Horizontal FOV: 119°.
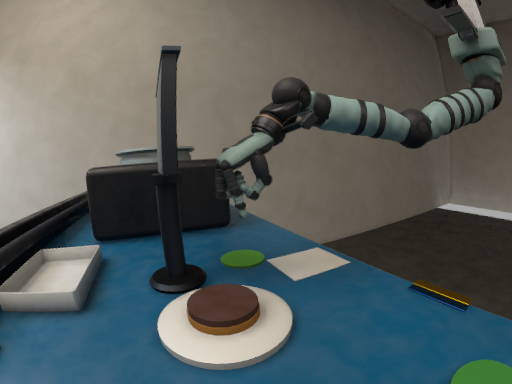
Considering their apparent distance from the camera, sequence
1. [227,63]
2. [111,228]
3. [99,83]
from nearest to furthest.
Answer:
1. [111,228]
2. [99,83]
3. [227,63]

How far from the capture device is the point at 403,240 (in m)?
2.891

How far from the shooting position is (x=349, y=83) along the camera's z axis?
3.072 m

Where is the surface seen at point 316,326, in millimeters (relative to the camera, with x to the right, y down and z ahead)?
(91, 202, 323)

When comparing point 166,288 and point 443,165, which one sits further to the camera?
point 443,165

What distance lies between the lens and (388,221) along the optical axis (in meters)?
3.705

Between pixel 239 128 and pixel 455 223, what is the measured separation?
12.900 ft

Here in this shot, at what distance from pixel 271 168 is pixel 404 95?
3106 mm

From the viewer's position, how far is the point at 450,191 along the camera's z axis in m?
4.813

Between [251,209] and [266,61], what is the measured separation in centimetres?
168.9

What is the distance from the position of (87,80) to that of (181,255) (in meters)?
2.305

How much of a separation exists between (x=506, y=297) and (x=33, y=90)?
467.9 centimetres

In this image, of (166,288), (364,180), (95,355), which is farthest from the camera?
(364,180)

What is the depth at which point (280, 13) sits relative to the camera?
253.5 centimetres

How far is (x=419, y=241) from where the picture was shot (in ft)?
9.079

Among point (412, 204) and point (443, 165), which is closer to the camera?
point (412, 204)

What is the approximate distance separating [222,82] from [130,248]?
6.988ft

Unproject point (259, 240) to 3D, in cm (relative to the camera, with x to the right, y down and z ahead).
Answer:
(1.1, 15.0, 75.1)

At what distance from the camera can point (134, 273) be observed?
1.680ft

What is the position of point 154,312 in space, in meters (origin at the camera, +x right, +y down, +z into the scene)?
(-0.175, 0.208, 0.363)

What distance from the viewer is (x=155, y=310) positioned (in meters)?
0.370

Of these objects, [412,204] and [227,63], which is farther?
[412,204]

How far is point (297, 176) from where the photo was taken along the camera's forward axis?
2.841m
